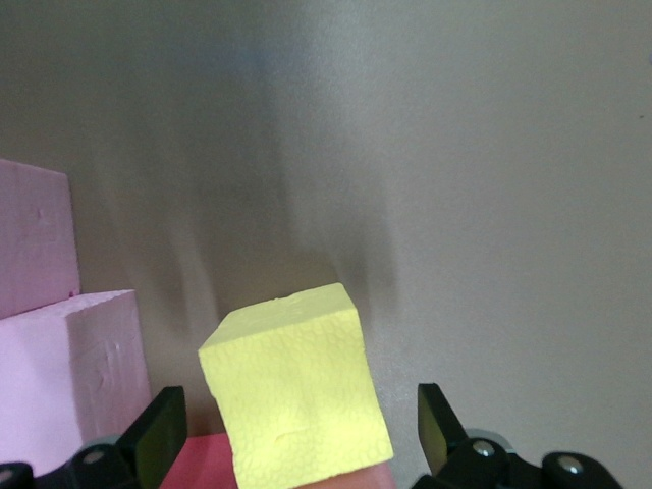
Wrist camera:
Prompt: How close are the fingertips to the yellow block at (x=295, y=397), distance-wise?
Response: Approximately 1.1 inches

